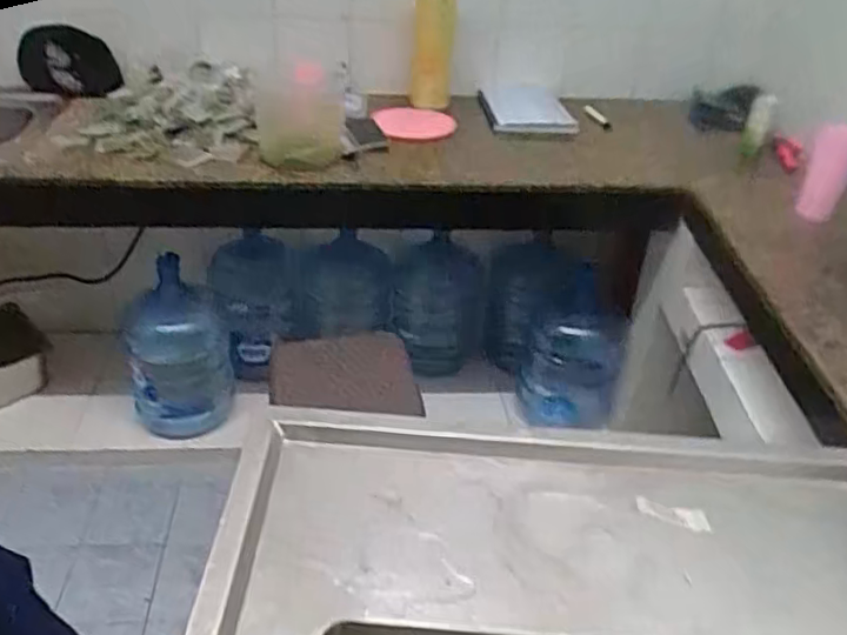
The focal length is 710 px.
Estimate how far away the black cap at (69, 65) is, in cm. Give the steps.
Edges: (16, 63), (118, 63)
Real size ≈ 24.0 cm
Size in pixels = 118 - 16 = 102 px
Depth = focal length · real size / size in pixels = 710 · 24.0 / 102 = 167.1 cm
